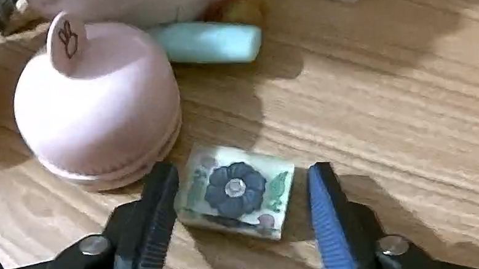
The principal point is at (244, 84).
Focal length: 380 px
What would the coordinates of the blue flower be in the camera's reference frame (x forward, y right, z down), in centimetres?
=> [11.8, -0.1, 3.4]
